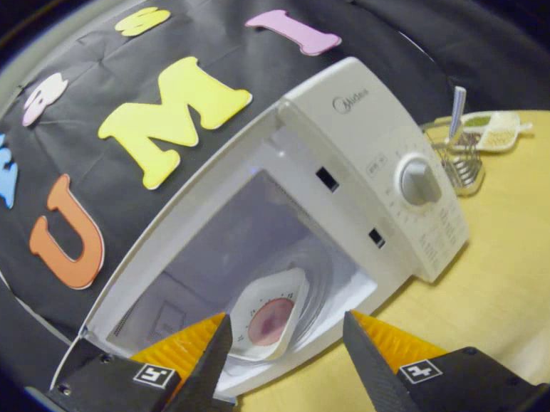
- Which is the far one, point (356, 201) or point (412, 111)?
- point (412, 111)
- Which one is deeper in the image, point (221, 112) or point (300, 172)?
- point (221, 112)
- How much more remote from the camera is point (442, 193) than point (385, 332)? Answer in centimetres. Roughly is fine.
- 8 centimeters
- Please give distance of point (300, 172) from point (385, 332). Answer in centimetres. Roughly is fine.
- 14 centimeters
- Guess how far point (419, 250) is from the lens. Answer in centimetres. Roughly is fine.
- 18 centimeters
- Determine the distance from point (221, 112) to point (356, 201). Answer in centimetres. Roughly is fine.
- 46 centimeters
